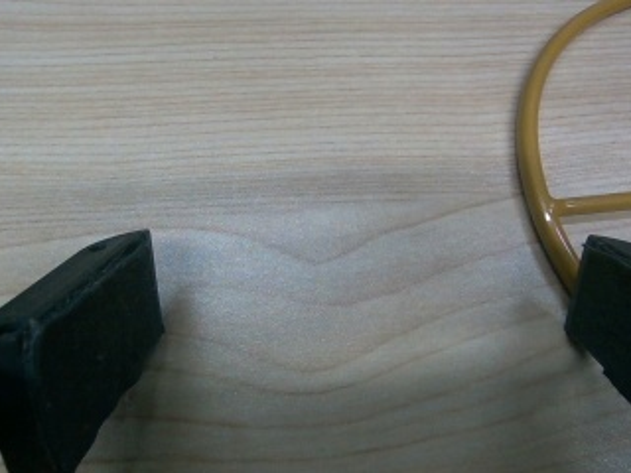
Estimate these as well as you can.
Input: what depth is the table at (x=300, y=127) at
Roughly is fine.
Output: 6 inches
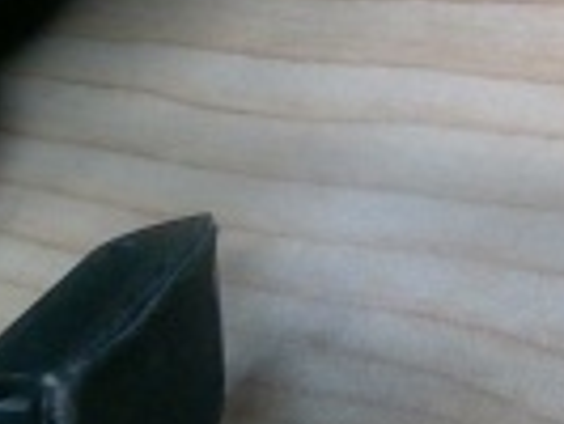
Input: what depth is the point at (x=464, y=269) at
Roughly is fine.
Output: 4 inches
